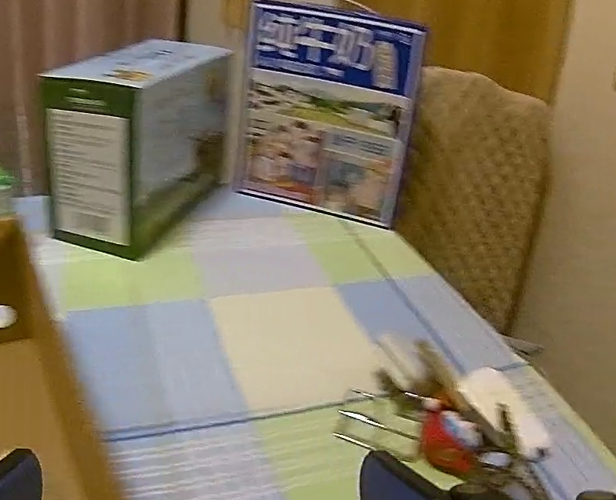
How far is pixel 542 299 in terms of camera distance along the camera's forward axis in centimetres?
115.2

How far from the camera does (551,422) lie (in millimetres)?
512

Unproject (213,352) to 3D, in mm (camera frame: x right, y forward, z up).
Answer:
(-86, 528, -94)

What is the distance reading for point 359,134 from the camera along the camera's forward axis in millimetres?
762

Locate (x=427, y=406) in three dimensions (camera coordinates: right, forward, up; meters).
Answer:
(0.100, 0.463, -0.125)

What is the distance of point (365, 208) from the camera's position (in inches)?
31.62

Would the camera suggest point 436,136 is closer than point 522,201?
Yes

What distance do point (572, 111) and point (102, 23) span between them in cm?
114.6

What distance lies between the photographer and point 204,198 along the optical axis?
812 millimetres

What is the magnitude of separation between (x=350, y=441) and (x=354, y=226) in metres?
0.393

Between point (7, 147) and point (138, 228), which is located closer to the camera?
point (138, 228)

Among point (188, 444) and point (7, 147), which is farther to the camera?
point (7, 147)

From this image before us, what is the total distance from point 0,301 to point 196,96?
35.6 cm

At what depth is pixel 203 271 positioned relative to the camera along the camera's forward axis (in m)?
0.650

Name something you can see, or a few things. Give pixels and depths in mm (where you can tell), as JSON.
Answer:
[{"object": "open brown cardboard box", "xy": [28, 319]}, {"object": "padded chair", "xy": [477, 194], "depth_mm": 995}, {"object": "blue printed box", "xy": [328, 115], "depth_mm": 761}]

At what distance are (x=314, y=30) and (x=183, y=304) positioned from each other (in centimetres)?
38.6

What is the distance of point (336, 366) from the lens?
540 millimetres

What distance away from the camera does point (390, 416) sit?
0.490 m
